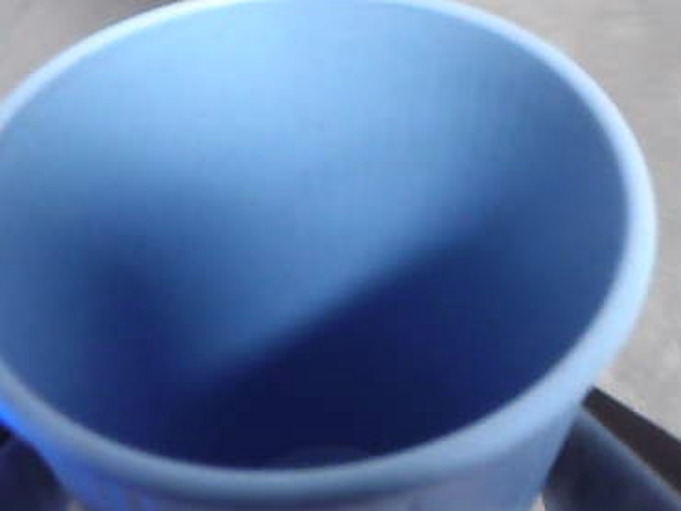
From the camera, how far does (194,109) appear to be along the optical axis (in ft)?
0.363

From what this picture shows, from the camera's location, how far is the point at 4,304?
0.278 ft

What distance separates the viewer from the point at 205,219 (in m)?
0.122

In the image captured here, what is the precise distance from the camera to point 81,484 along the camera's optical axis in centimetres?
7.2

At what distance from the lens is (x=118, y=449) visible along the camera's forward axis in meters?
0.065

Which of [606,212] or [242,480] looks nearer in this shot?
[242,480]

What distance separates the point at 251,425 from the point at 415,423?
2.05 inches

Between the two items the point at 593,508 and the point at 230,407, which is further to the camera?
the point at 230,407

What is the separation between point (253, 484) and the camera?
0.064 metres

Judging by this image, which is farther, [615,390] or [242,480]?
[615,390]

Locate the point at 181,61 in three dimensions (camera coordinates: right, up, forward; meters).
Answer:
(-0.021, 0.025, 0.106)

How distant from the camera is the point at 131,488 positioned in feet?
0.210

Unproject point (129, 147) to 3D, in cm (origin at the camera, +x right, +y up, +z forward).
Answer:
(-2.8, 1.4, 10.7)

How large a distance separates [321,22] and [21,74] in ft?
0.367

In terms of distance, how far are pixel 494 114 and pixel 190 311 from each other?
0.187 feet

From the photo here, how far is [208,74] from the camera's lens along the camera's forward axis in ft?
0.356

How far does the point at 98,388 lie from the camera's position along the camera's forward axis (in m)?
0.111

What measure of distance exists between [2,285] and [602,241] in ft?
0.203

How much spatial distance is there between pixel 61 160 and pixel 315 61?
3.6 centimetres

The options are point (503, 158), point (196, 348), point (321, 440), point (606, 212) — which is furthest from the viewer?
point (321, 440)

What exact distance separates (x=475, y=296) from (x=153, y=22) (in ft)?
0.194

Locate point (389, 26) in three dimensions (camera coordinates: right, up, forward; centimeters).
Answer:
(0.6, 2.9, 10.5)

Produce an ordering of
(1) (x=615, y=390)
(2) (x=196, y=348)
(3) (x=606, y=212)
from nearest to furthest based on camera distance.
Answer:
(3) (x=606, y=212)
(2) (x=196, y=348)
(1) (x=615, y=390)
